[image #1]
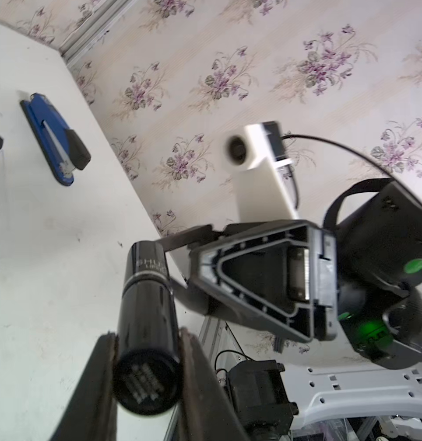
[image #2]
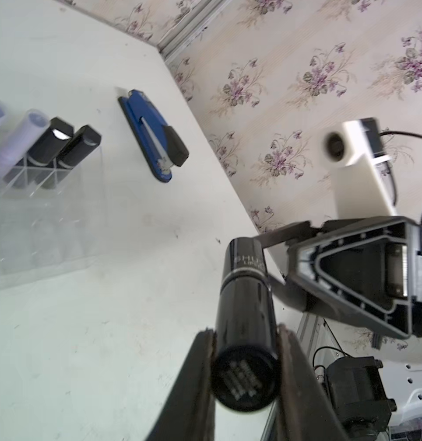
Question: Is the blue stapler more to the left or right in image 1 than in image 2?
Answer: Left

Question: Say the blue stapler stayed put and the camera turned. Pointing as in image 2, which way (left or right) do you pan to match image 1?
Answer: Right

